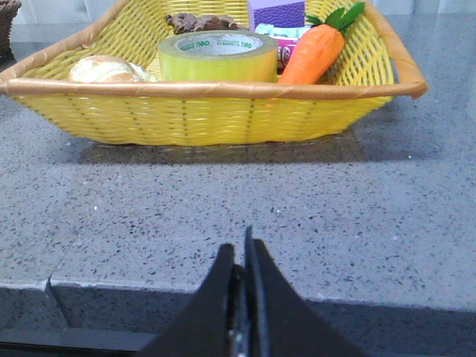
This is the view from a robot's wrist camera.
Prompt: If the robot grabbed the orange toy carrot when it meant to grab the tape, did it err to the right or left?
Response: right

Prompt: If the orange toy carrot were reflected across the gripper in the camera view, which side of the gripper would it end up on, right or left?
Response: left

